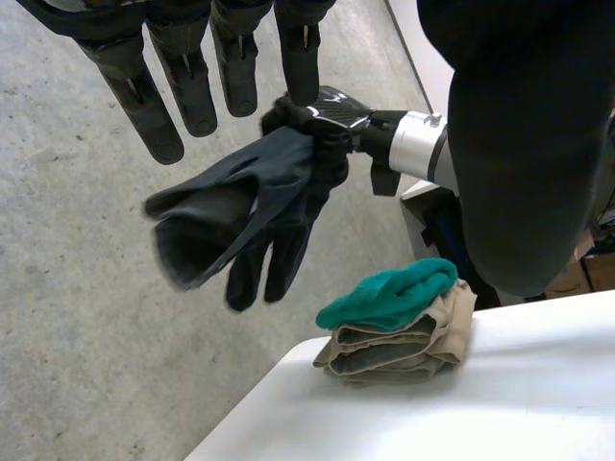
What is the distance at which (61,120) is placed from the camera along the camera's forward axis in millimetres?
661

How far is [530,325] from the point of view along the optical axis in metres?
0.578

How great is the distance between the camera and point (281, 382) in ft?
2.552

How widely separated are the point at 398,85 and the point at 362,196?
0.991 metres

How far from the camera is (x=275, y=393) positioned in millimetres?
742

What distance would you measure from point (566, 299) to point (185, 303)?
2.224 ft

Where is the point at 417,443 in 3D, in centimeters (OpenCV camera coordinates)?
(13.1, 25.3, 45.2)

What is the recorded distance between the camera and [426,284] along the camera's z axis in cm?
56.6

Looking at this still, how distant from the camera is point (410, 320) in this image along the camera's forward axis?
1.772 feet

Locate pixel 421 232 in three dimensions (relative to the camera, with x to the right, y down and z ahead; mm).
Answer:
(550, -4, 1839)

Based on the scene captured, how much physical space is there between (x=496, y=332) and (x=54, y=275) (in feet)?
2.315

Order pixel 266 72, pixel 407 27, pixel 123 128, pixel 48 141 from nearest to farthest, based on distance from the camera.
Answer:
pixel 48 141 < pixel 123 128 < pixel 266 72 < pixel 407 27

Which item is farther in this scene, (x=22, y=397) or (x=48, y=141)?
(x=48, y=141)

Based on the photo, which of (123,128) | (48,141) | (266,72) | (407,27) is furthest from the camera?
(407,27)

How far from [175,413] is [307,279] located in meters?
0.501

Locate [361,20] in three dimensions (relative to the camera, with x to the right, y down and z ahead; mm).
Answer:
(276, -1107, 1943)

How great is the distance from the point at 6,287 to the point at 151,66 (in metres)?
0.555

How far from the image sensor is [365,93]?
1733mm

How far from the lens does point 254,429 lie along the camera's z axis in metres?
0.649

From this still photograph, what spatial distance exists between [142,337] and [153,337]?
0.020 m

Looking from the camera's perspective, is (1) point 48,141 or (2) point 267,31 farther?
(2) point 267,31

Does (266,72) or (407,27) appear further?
(407,27)

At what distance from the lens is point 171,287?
0.735 meters
